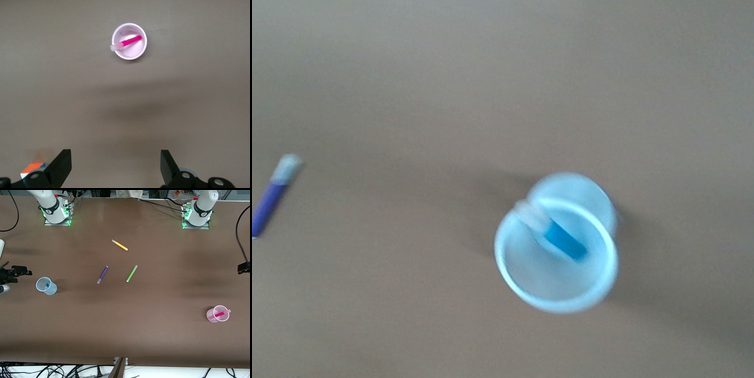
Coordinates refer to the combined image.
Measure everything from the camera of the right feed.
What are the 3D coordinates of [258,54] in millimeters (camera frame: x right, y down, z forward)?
(-260, -142, 477)

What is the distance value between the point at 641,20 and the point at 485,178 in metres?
0.187

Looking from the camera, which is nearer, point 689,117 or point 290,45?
point 689,117

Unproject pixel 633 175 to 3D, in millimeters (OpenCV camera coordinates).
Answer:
(113, -11, 408)

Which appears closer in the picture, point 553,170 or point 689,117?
point 689,117

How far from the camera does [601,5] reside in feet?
1.259

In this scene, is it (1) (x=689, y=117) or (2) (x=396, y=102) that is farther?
(2) (x=396, y=102)

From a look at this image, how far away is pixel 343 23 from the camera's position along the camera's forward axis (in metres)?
0.444

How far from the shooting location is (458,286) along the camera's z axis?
48.1 centimetres

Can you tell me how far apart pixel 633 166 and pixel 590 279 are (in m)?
0.105

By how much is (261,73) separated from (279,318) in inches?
11.96

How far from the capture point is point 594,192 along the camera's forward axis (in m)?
0.407

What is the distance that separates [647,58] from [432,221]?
0.249 meters

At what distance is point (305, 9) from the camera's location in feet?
1.480

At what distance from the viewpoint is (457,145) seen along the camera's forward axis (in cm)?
44.4

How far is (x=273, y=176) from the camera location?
50.9 centimetres

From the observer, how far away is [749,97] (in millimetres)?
372
